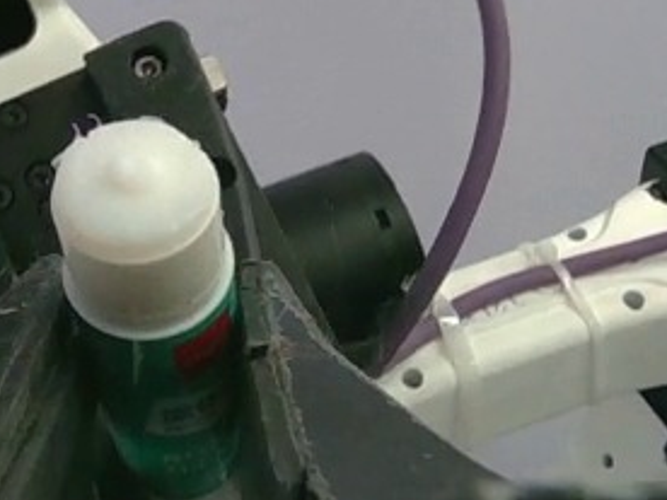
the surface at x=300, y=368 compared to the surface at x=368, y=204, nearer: surface at x=300, y=368
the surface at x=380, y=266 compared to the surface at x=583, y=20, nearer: surface at x=380, y=266
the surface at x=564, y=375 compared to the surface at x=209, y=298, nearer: surface at x=209, y=298
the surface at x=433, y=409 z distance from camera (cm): 36.8
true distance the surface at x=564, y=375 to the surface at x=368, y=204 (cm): 11.7
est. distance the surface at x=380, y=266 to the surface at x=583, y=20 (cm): 57.2
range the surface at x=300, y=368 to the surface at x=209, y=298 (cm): 1.7
